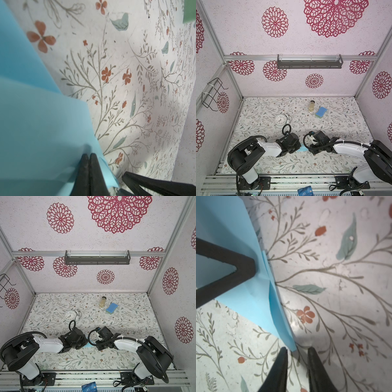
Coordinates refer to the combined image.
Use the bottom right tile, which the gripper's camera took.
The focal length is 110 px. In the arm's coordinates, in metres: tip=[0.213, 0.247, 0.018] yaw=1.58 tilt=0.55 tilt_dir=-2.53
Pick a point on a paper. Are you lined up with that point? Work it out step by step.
Paper: at (252, 301)
Going straight down, the gripper lands at: (299, 349)
Error right in the picture ≈ -0.051 m
Error up in the picture ≈ 0.040 m
Picture right, in the arm's axes = (cos(yaw), sin(yaw)) = (cos(1.58), sin(1.58)) = (-0.009, 1.000)
Picture up, in the arm's axes = (-sin(yaw), cos(yaw)) = (-1.000, -0.009)
Move = error right × picture right + error up × picture up = -0.051 × (-0.009, 1.000) + 0.040 × (-1.000, -0.009) = (-0.040, -0.051) m
Target = tip + move = (0.213, 0.247) + (-0.040, -0.051) = (0.173, 0.196) m
Distance to move = √((-0.040)² + (-0.051)²) = 0.065 m
Lined up (within 0.02 m)? 0.065 ≥ 0.02, so no
